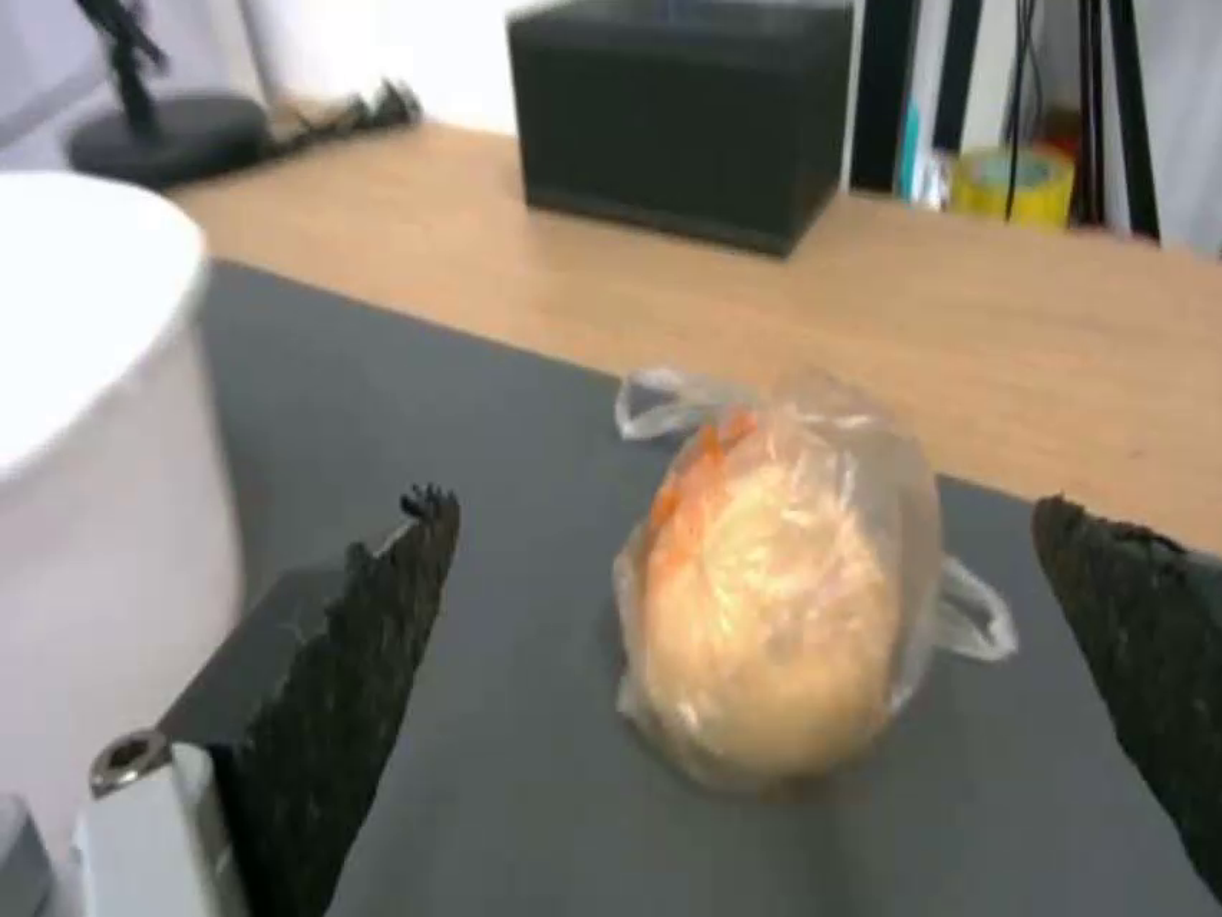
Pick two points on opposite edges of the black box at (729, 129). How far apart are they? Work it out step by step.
Actual size ≈ 23.5 cm
Opposite edges: (517, 129), (848, 129)
Apparent size = 848 - 517 = 331 px
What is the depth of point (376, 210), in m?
0.52
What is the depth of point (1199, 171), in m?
2.21
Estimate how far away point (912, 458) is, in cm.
20.1
